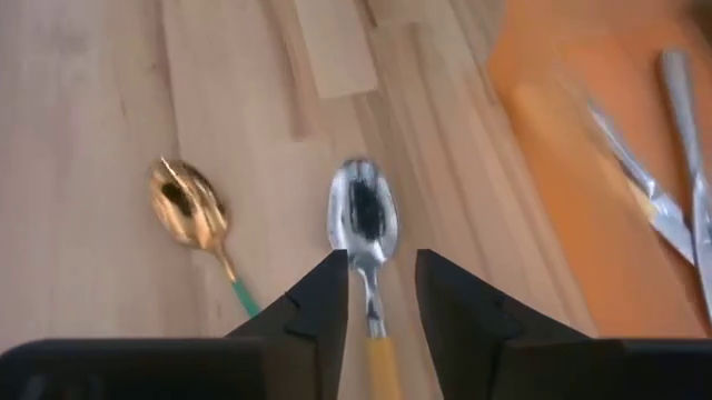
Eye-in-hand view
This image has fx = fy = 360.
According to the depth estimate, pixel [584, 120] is 23.4 cm from the camera.
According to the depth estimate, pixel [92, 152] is 22.2 cm from the camera.
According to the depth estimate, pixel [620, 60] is 25.8 cm from the camera.
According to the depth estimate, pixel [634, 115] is 24.6 cm from the camera.
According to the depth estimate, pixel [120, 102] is 23.3 cm from the camera.
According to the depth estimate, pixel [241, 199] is 21.8 cm from the camera.
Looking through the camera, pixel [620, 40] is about 26.3 cm away.
